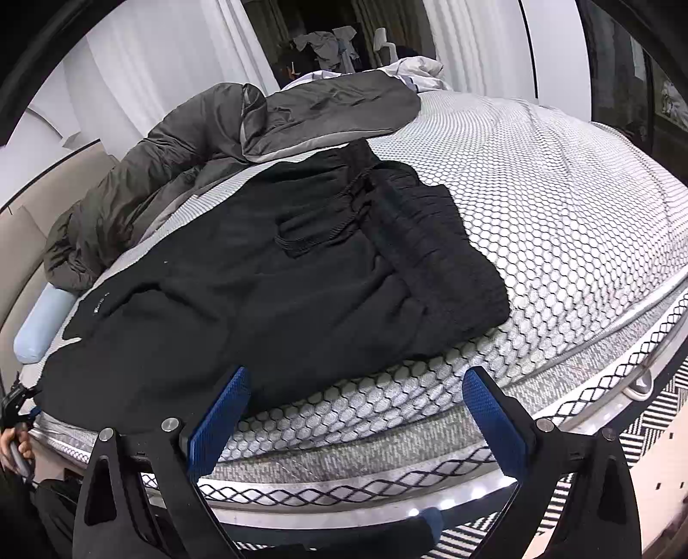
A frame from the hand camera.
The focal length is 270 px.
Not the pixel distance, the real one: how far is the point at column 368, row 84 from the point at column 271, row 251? around 92.8 cm
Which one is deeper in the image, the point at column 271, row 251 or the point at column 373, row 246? the point at column 271, row 251
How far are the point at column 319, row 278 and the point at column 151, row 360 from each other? around 16.5 cm
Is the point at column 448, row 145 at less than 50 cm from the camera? yes
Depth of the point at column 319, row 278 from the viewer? around 17.5 cm
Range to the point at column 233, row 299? around 19.0 cm
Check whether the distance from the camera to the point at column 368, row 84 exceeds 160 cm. no
